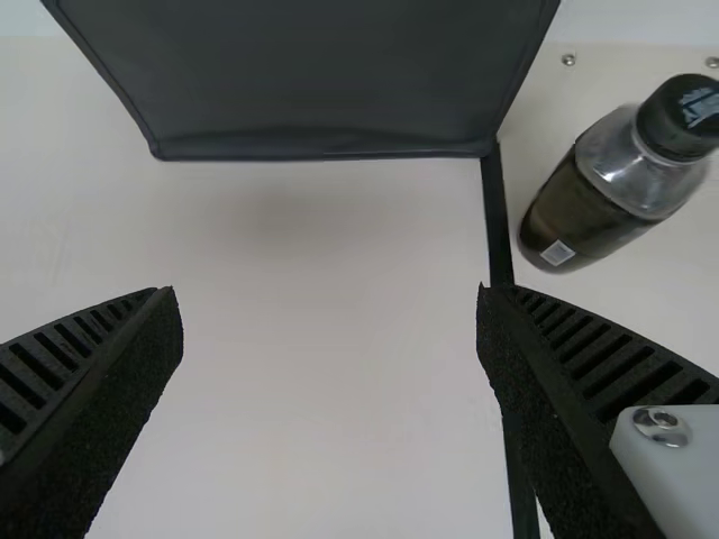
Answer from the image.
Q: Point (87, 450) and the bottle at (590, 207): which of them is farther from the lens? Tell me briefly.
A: The bottle at (590, 207) is more distant.
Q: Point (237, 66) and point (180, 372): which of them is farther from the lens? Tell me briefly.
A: Point (180, 372) is more distant.
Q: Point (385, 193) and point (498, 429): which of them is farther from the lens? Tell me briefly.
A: Point (385, 193) is more distant.
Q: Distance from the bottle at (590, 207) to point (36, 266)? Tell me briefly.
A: Looks like 15.9 inches.
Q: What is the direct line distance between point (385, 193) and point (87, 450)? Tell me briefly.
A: approx 12.6 inches
